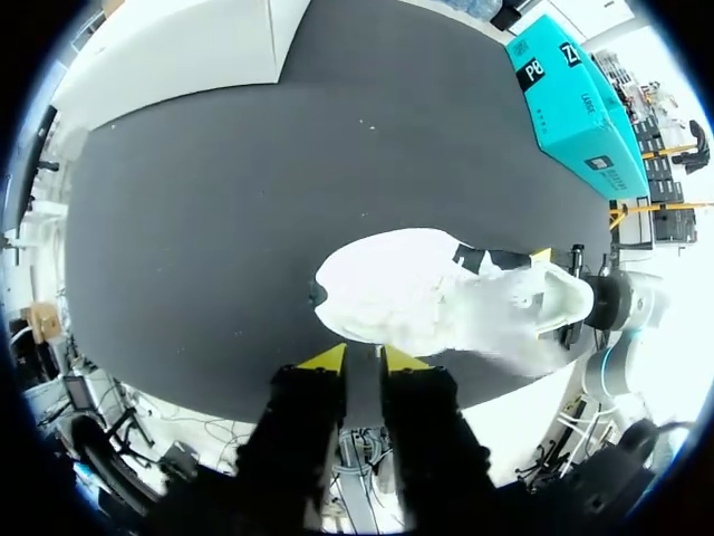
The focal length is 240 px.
How big is the depth gap between the surface at x=488, y=432 and the surface at x=472, y=384?
A: 3.714 m
B: 0.890 m
C: 2.307 m
D: 1.433 m
B

Tell me how far it is between the surface at x=472, y=384 and the surface at x=488, y=432.
A: 1.545 m
B: 0.956 m
C: 2.496 m
A

What's the z-distance of the surface at x=280, y=241 from the camera?
A: 0.387 m
B: 0.212 m
B

Which of the surface at x=541, y=258 and the surface at x=213, y=169 is the camera farther from?
A: the surface at x=213, y=169
B: the surface at x=541, y=258
B

Tell me the distance from the viewpoint to the surface at x=408, y=168.
A: 0.119 m
B: 0.234 m
C: 0.457 m
B

The surface at x=327, y=99 closer than 0.088 m to the lens?
A: No
B: Yes
A

